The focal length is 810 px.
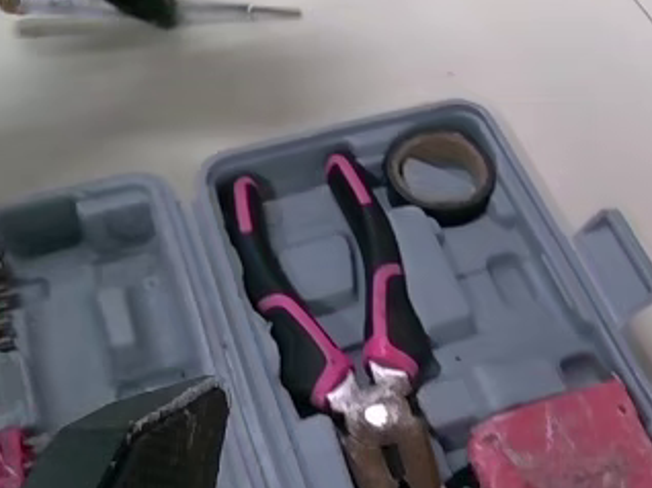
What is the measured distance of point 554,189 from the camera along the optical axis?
0.324 m

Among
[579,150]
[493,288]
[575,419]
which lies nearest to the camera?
[575,419]

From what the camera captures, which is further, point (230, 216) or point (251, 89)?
point (251, 89)

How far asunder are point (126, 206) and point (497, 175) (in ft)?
0.462

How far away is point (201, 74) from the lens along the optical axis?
0.367m

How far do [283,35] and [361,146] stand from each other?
0.286 ft

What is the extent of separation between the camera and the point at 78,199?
1.005 ft

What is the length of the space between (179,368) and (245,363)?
2.3 centimetres

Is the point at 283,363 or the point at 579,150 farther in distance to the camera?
the point at 579,150

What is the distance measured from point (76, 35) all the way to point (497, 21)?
191 millimetres

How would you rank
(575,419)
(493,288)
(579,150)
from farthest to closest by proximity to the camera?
1. (579,150)
2. (493,288)
3. (575,419)

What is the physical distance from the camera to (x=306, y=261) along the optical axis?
0.299m

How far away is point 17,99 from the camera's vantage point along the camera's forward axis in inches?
14.18

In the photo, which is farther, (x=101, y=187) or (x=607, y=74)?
(x=607, y=74)

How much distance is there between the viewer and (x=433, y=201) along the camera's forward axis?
1.014 feet

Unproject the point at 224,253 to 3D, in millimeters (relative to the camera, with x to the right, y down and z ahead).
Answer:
(-35, 4, 291)

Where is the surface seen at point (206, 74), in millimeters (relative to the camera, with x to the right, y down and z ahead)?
(-51, -72, 367)

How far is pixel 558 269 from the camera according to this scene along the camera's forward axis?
284mm

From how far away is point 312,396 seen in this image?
260 millimetres

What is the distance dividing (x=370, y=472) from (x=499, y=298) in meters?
0.084

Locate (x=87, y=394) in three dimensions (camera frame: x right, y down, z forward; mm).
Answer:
(-77, 50, 269)

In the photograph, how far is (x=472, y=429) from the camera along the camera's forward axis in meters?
0.251

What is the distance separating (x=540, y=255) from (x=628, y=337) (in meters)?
0.044
